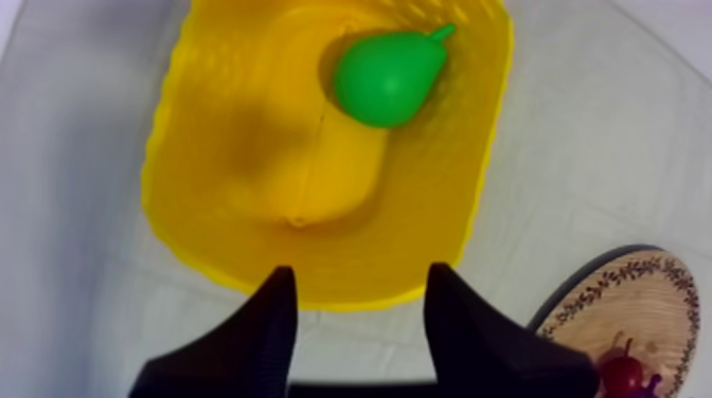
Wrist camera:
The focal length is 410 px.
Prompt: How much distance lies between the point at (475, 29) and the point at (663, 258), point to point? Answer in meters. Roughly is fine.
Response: approximately 0.35m

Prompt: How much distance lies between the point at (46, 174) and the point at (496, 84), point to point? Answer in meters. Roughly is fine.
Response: approximately 0.38m

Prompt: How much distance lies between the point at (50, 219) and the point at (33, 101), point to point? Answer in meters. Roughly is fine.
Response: approximately 0.11m

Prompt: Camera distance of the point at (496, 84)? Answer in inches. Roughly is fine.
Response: approximately 9in

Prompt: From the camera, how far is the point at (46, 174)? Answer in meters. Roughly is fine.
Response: approximately 0.30m

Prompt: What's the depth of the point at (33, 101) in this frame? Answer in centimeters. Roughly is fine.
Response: approximately 29cm

